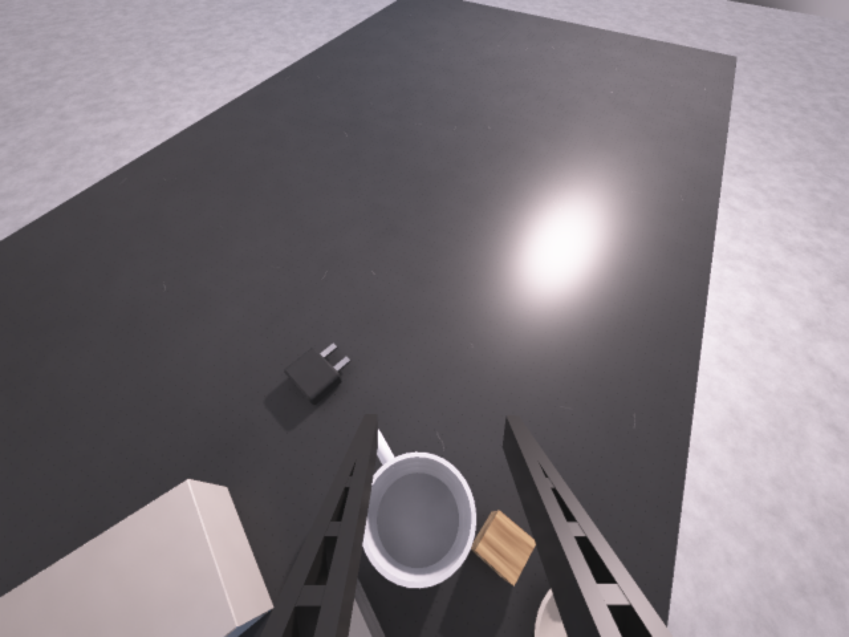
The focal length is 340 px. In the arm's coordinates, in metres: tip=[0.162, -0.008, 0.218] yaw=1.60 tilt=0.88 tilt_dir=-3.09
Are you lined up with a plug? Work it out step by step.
Plug: pixel (316, 373)
Going straight down, the gripper lands at: (428, 489)
Offset right in the image ≈ -0.110 m
Offset up in the image ≈ 0.101 m
Image right, in the arm's axes = (cos(yaw), sin(yaw)) = (cos(1.60), sin(1.60)) = (-0.029, 1.000)
Image up, in the arm's axes = (-sin(yaw), cos(yaw)) = (-1.000, -0.029)
Move = offset right · image right + offset up · image up = -0.110 · (-0.029, 1.000) + 0.101 · (-1.000, -0.029) = (-0.098, -0.113) m
Target = tip + move = (0.162, -0.008) + (-0.098, -0.113) = (0.064, -0.121) m
Distance to move = √((-0.098)² + (-0.113)²) = 0.150 m
Lined up (within 0.02 m)? 0.150 ≥ 0.02, so no
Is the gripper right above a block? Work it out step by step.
Block: pixel (503, 546)
Going straight down, the gripper lands at: (428, 489)
Offset right in the image ≈ 0.056 m
Offset up in the image ≈ -0.040 m
Image right, in the arm's axes = (cos(yaw), sin(yaw)) = (cos(1.60), sin(1.60)) = (-0.029, 1.000)
Image up, in the arm's axes = (-sin(yaw), cos(yaw)) = (-1.000, -0.029)
Move = offset right · image right + offset up · image up = 0.056 · (-0.029, 1.000) + (-0.040) · (-1.000, -0.029) = (0.038, 0.057) m
Target = tip + move = (0.162, -0.008) + (0.038, 0.057) = (0.200, 0.049) m
Distance to move = √(0.038² + 0.057²) = 0.069 m
Lined up (within 0.02 m)? 0.069 ≥ 0.02, so no
